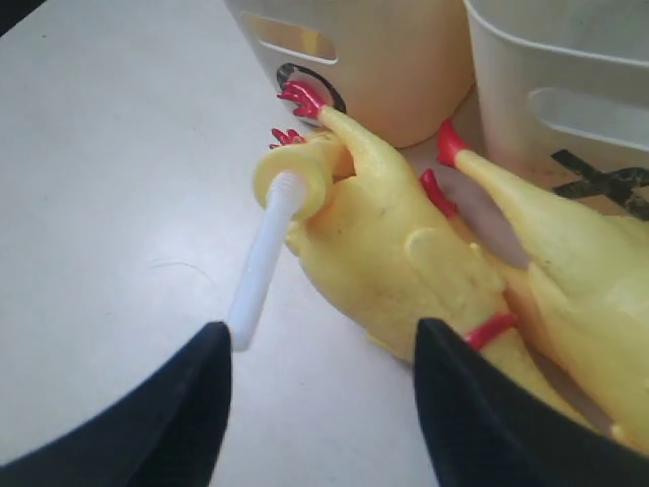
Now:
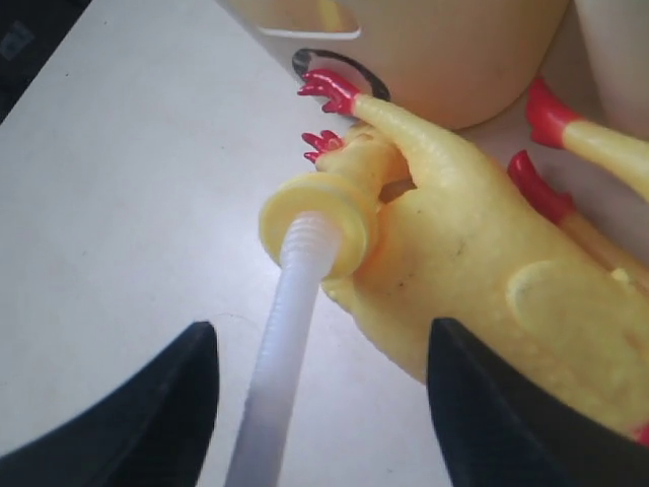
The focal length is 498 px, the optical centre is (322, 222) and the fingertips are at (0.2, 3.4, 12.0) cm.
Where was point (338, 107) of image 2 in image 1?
[307, 112]
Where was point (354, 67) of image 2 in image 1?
[324, 85]
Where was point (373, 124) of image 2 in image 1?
[332, 128]
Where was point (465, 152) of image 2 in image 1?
[394, 156]
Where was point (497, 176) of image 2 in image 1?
[412, 175]
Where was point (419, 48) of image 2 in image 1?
[374, 81]
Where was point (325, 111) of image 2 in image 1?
[295, 114]
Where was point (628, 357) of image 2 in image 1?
[468, 290]
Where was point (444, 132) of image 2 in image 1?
[382, 141]
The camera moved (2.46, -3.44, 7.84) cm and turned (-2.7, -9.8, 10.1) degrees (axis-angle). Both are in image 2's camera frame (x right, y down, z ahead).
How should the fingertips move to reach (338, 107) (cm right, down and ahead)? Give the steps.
Match in image 1: (307, 112)
Lens distortion: small
Without the rotation = (307, 112) rotated by (2.7, 9.8, -10.1) degrees = (371, 83)
Parallax in x = 371 - 338 = 33 px
Pixels from centre = 371 - 322 = 49 px
Depth = (focal length * move right - pixels from centre * move ahead) / parallax = (498 * 2.46 - 49 * 7.84) / 33 = (1225.08 - 384.16) / 33 = 840.92 / 33 = 25.5 cm
Right of the camera = (x - centre x) * depth / focal length = (338 - 322) * 25.5 / 498 = 0.8 cm
Down from the camera = (y - centre y) * depth / focal length = (107 - 222) * 25.5 / 498 = -5.9 cm
Offset = (right, down, depth) - fingertips = (0.8, -5.9, 25.5) - (0.2, 3.4, 12.0) = (0.6, -9.3, 13.5) cm
Would closing now pinch that exact spot? no
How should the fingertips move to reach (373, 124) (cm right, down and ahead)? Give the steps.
Match in image 1: (332, 128)
Lens distortion: small
Without the rotation = (332, 128) rotated by (2.7, 9.8, -10.1) degrees = (399, 94)
Parallax in y = 94 - 124 = -30 px
Pixels from centre = 94 - 222 = -128 px
Depth = (focal length * move down - pixels from centre * move ahead) / parallax = (498 * (-3.44) - (-128) * 7.84) / (-30) = (-1713.12 - (-1003.52)) / (-30) = -709.6 / (-30) = 23.7 cm
Right of the camera = (x - centre x) * depth / focal length = (373 - 322) * 23.7 / 498 = 2.4 cm
Down from the camera = (y - centre y) * depth / focal length = (124 - 222) * 23.7 / 498 = -4.7 cm
Offset = (right, down, depth) - fingertips = (2.4, -4.7, 23.7) - (0.2, 3.4, 12.0) = (2.2, -8.1, 11.7) cm
Would closing now pinch that exact spot? no
